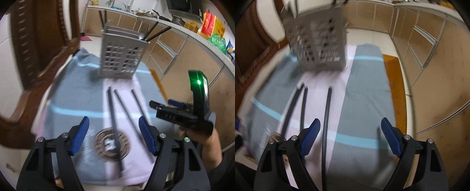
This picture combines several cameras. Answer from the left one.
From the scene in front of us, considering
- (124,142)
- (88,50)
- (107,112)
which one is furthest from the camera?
(88,50)

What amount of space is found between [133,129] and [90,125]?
106 mm

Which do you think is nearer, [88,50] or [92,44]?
[88,50]

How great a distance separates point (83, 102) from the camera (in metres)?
0.238

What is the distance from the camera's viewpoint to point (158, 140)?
7.0cm

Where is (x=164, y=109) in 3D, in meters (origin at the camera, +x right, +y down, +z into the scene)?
(0.098, 0.028, 0.154)

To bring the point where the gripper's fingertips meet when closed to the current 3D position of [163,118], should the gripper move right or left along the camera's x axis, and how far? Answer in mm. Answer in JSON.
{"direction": "right", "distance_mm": 97}

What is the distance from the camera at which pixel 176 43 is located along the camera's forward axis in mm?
573

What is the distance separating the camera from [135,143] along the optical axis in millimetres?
189

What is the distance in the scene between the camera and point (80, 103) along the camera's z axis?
231 mm

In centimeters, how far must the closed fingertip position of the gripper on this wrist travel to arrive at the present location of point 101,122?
9.4

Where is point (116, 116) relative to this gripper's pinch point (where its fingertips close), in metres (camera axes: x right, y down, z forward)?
(0.008, 0.022, 0.100)

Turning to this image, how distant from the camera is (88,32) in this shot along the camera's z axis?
5.724 ft

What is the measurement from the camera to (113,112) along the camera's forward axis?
0.773 feet

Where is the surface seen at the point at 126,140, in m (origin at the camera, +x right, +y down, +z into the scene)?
(0.030, 0.107, 0.193)

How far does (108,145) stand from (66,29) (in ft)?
1.094

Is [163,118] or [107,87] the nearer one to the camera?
[163,118]

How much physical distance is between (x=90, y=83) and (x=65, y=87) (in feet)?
0.265

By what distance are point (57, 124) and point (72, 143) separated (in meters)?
0.150

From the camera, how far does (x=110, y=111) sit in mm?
237

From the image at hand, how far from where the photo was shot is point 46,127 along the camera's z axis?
0.140 m

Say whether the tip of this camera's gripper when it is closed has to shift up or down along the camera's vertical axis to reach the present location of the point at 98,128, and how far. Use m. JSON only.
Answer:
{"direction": "down", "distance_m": 0.044}

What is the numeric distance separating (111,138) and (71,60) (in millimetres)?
291

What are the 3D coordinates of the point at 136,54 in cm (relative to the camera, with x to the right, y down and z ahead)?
(7.2, -12.8, 26.1)

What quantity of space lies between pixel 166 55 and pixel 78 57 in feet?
2.653

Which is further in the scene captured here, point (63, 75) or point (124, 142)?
point (63, 75)

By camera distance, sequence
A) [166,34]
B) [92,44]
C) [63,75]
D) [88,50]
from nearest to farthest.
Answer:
[63,75], [166,34], [88,50], [92,44]
